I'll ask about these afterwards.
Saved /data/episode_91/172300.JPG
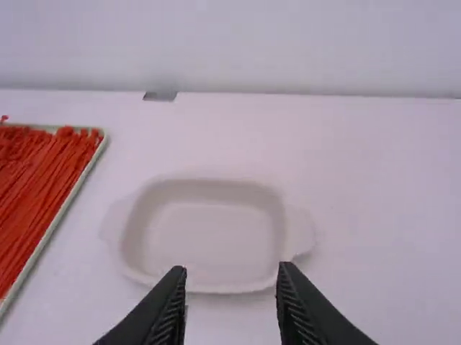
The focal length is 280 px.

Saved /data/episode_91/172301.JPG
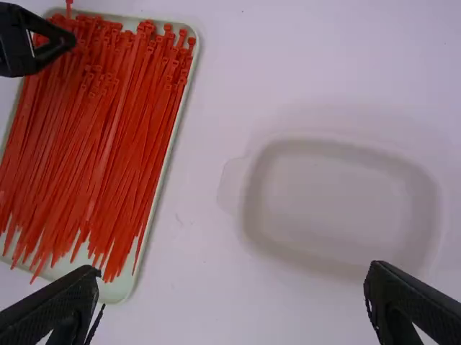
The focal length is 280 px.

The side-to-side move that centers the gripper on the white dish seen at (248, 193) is 1.7 cm right.
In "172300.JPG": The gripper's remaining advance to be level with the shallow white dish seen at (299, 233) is 19.4 cm.
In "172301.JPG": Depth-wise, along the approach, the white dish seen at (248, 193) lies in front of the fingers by 19.8 cm.
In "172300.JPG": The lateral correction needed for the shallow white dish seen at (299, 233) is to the right.
